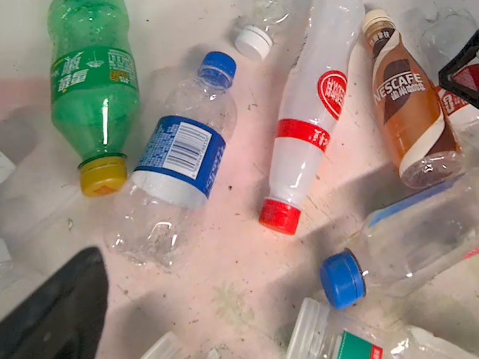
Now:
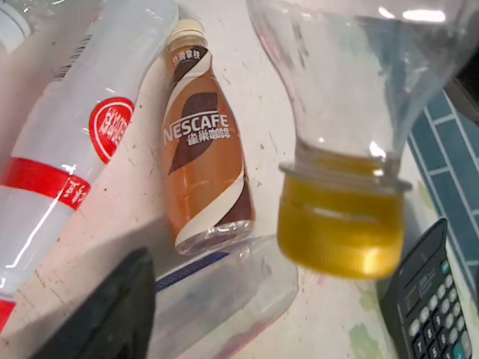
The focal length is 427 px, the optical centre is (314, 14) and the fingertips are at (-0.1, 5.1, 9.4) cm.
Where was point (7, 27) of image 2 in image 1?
[259, 42]
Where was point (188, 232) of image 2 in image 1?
[406, 163]
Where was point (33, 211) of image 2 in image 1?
[298, 150]
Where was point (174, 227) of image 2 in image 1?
[397, 165]
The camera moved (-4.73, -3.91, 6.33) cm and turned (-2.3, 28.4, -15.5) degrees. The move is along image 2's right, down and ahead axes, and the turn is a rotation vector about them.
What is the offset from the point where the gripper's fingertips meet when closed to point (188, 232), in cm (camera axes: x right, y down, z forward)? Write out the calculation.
Match in image 1: (406, 163)
Lens distortion: small
Without the rotation = (406, 163) rotated by (2.3, -28.4, 15.5) degrees = (149, 140)
Parallax in y = 140 - 232 = -92 px
Pixels from centre = 140 - 14 = 126 px
Depth = (focal length * move down - pixels from centre * move ahead) / parallax = (427 * (-3.91) - 126 * 6.33) / (-92) = (-1669.57 - 797.58) / (-92) = -2467.15 / (-92) = 26.8 cm
Right of the camera ≈ -7.9 cm
Down from the camera ≈ 12.6 cm
From the fingertips = (right, down, depth) - fingertips = (-7.9, 12.6, 26.8) - (-0.1, 5.1, 9.4) = (-7.8, 7.5, 17.4) cm
Between the fingers? no
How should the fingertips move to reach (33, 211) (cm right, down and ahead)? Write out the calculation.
Match in image 1: (298, 150)
Lens distortion: small
Without the rotation = (298, 150) rotated by (2.3, -28.4, 15.5) degrees = (23, 111)
Parallax in y = 111 - 211 = -100 px
Pixels from centre = 111 - 14 = 97 px
Depth = (focal length * move down - pixels from centre * move ahead) / parallax = (427 * (-3.91) - 97 * 6.33) / (-100) = (-1669.57 - 614.01) / (-100) = -2283.58 / (-100) = 22.8 cm
Right of the camera ≈ -14.9 cm
Down from the camera ≈ 9.7 cm
From the fingertips = (right, down, depth) - fingertips = (-14.9, 9.7, 22.8) - (-0.1, 5.1, 9.4) = (-14.8, 4.6, 13.4) cm
Between the fingers? no
